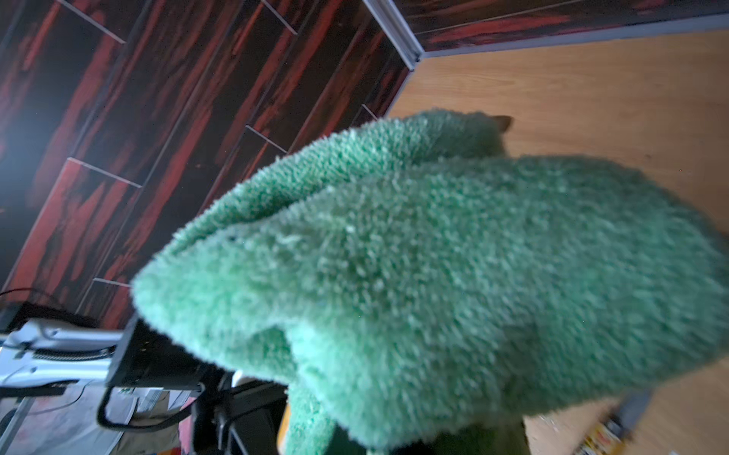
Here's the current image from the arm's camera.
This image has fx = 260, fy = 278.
Verify: the point at [294, 99] has smaller depth from the camera than the point at [105, 31].
No.
Verify: the point at [560, 143] has smaller depth from the camera than the point at [180, 174].
Yes.
Verify: the point at [650, 52] has smaller depth from the camera than the point at [417, 19].
Yes.
Estimate the camera's range to the point at [588, 134]. Use a full sentence.
In this image, the depth of the point at [588, 134] is roughly 34.2 cm.
What distance separates the point at [560, 143] from the point at [417, 19]? Use a full sentence.
distance from the point at [560, 143] to the point at [417, 19] is roughly 48.5 cm
